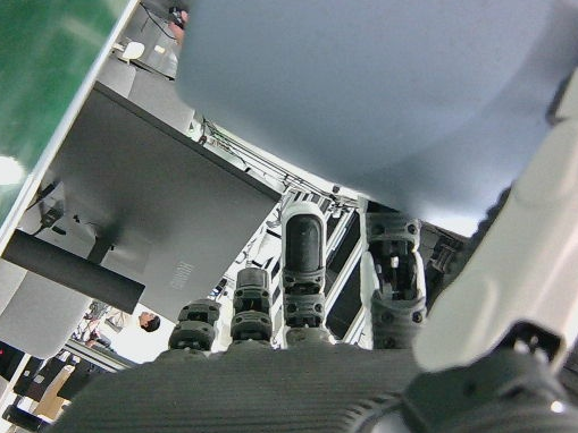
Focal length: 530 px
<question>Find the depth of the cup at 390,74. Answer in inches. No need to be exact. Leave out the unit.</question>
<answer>4</answer>
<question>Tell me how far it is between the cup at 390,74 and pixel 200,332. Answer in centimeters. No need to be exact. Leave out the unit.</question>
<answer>12</answer>
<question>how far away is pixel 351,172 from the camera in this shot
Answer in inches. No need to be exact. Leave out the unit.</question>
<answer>5</answer>
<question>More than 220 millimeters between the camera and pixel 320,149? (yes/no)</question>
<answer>no</answer>
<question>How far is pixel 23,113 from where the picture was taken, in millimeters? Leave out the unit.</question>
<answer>224</answer>
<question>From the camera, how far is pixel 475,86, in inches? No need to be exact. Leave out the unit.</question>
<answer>4</answer>
